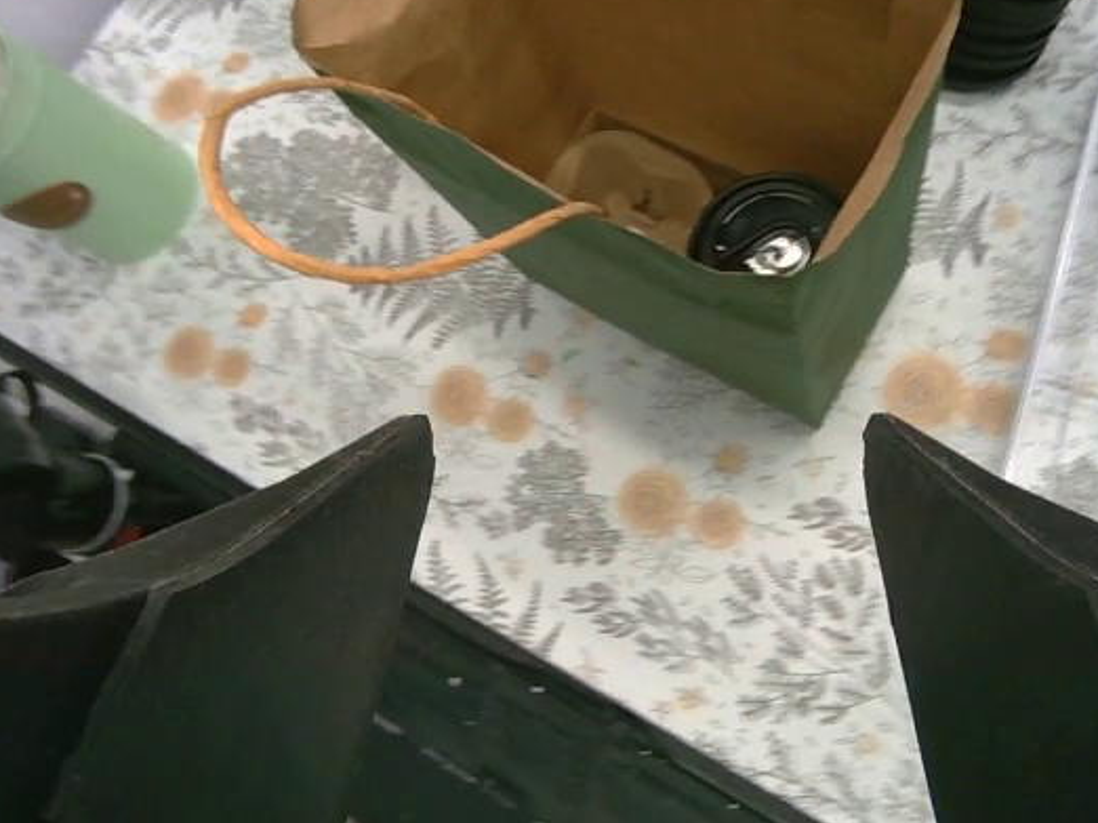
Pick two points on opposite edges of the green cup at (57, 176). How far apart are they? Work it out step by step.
Actual span ≈ 9.8 cm
Edges: (26, 224), (108, 101)
Apparent span = sqrt((108 - 26)^2 + (224 - 101)^2) = 148 px
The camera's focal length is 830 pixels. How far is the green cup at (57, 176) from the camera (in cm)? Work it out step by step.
Depth = focal length * actual span / apparent span = 830 * 9.8 / 148 = 55.0 cm
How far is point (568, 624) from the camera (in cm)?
48.6
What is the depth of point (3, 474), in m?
0.456
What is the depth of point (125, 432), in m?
0.585
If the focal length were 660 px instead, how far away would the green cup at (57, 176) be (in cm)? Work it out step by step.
Depth = focal length * actual span / apparent span = 660 * 9.8 / 148 = 43.7 cm
